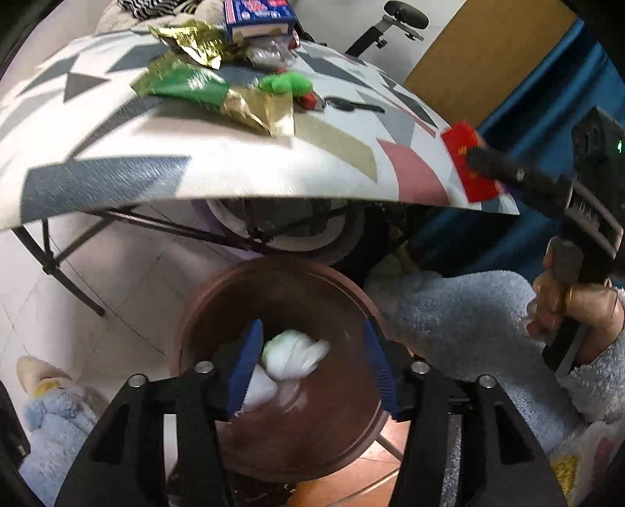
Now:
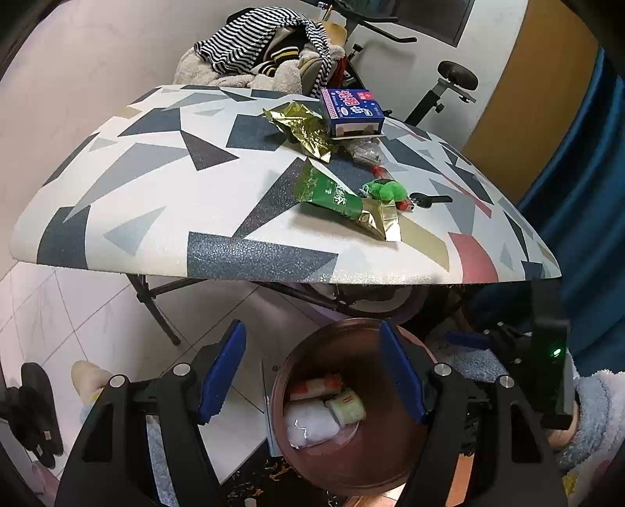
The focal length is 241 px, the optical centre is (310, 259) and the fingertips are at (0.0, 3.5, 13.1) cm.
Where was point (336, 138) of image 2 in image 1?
[234, 45]
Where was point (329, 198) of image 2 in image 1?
[183, 85]
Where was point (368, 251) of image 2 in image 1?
[240, 150]
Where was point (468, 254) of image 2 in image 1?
[406, 168]
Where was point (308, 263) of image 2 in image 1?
[146, 173]
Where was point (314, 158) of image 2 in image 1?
[198, 65]
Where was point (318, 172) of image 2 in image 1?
[185, 67]
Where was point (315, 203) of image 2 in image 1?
[163, 94]
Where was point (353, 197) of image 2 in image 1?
[221, 83]
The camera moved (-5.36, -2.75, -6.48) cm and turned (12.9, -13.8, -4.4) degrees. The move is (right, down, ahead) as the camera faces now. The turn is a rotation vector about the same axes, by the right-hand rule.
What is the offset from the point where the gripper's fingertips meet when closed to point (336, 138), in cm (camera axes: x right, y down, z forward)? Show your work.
Match in image 1: (234, 45)
Lens distortion: too large to triangulate
Estimated depth ≈ 29.5 cm
Right of the camera ≈ 3.6 cm
Down from the camera ≈ -16.4 cm
From the fingertips = (right, down, depth) − fingertips = (3.6, -16.4, 29.5) − (0.0, 3.5, 13.1) = (3.6, -19.9, 16.4) cm
Between the fingers? no
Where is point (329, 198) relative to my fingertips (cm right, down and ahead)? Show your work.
Match in image 1: (183, 85)
Lens distortion: too large to triangulate
Estimated depth ≈ 19.2 cm
Right of the camera = (x − centre x) × depth / focal length = (329 − 310) × 19.2 / 241 = 1.5 cm
Down from the camera = (y − centre y) × depth / focal length = (198 − 259) × 19.2 / 241 = -4.9 cm
From the fingertips = (right, down, depth) − fingertips = (1.5, -4.9, 19.2) − (0.0, 3.5, 13.1) = (1.5, -8.4, 6.1) cm
Between the fingers? no
